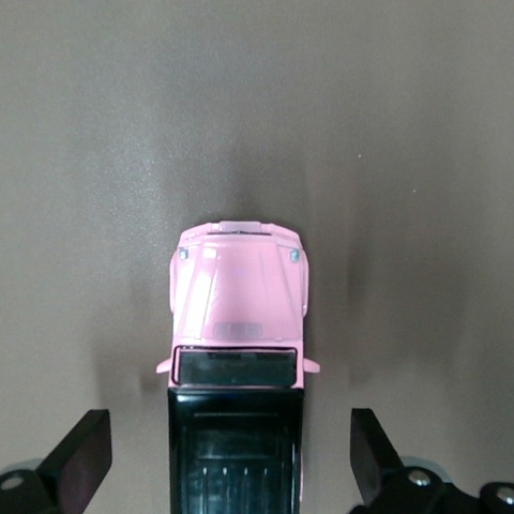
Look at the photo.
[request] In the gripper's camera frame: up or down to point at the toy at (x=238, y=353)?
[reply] I'd say up.
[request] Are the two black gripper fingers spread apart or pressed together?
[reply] The gripper fingers are spread apart.
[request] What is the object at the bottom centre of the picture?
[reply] It is a pink toy car with a black roof.
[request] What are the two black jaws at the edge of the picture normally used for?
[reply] They are normally used for grasping and holding objects.
